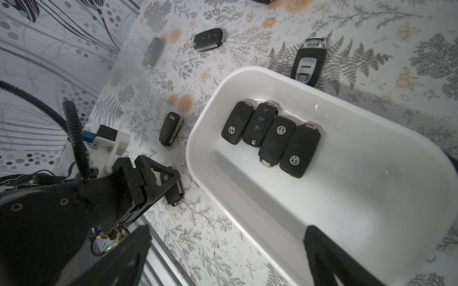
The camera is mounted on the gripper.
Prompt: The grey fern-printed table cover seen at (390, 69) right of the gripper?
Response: Yes.

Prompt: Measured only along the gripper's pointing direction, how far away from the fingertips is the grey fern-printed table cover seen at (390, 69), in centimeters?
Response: 15.4 cm.

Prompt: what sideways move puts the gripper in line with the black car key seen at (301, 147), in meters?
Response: Estimate: 0.095 m to the right.

